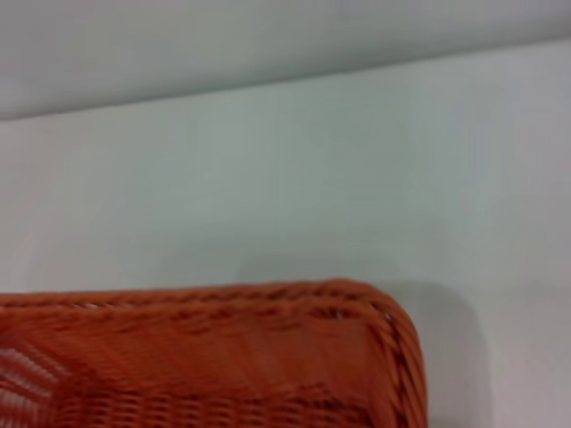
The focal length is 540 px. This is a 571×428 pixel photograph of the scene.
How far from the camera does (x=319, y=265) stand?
35.5 cm

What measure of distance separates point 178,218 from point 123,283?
64 millimetres

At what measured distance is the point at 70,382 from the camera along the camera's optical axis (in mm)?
375

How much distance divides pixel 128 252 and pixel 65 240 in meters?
0.073

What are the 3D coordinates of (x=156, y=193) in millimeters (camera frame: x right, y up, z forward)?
(-110, 17, 441)

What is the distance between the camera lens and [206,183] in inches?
16.74

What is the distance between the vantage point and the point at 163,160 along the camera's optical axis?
0.456 metres

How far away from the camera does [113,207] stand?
1.487 feet

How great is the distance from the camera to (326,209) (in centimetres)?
37.1

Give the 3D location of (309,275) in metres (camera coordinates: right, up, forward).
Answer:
(0.012, -0.040, 0.356)

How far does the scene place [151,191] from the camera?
1.461 ft

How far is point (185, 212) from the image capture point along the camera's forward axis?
1.375 ft

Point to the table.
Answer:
(286,179)

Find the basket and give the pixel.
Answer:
(268, 358)
